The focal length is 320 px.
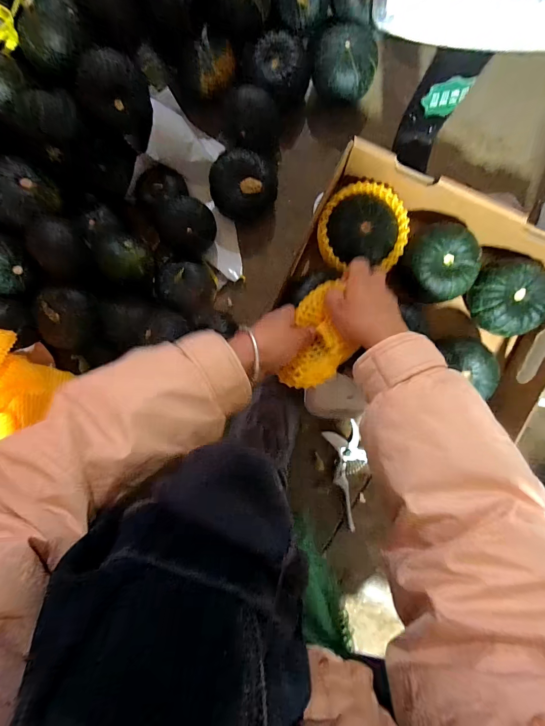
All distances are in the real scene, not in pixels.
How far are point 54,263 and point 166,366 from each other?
0.330 m

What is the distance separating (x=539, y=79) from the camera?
506mm

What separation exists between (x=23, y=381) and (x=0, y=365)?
4.5 cm

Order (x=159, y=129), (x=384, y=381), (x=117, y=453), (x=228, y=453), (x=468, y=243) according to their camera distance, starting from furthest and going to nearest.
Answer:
(x=159, y=129), (x=468, y=243), (x=384, y=381), (x=117, y=453), (x=228, y=453)

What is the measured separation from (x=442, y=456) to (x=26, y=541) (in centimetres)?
28.0

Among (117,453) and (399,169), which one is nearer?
(117,453)

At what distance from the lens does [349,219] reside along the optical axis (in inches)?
16.23

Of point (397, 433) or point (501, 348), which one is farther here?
point (501, 348)

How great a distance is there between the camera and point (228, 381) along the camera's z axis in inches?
11.60

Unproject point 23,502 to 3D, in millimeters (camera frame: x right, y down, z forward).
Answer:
(-167, 94, 218)

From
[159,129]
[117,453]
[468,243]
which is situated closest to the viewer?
[117,453]

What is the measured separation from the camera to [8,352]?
428 mm

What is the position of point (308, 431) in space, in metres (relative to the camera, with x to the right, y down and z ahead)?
(0.066, 0.125, 0.591)

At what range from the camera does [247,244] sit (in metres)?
0.560

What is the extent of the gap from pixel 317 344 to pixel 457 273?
19.6 centimetres

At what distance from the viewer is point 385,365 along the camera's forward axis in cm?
29.1

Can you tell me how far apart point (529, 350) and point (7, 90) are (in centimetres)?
76.9

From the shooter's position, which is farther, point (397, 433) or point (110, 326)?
point (110, 326)

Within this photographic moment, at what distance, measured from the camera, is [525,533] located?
0.221 m

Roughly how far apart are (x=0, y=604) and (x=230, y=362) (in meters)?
0.206

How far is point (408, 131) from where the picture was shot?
463 mm

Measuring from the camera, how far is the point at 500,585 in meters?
0.206

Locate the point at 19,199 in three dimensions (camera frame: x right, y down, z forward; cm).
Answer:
(-34.8, -22.6, 44.7)
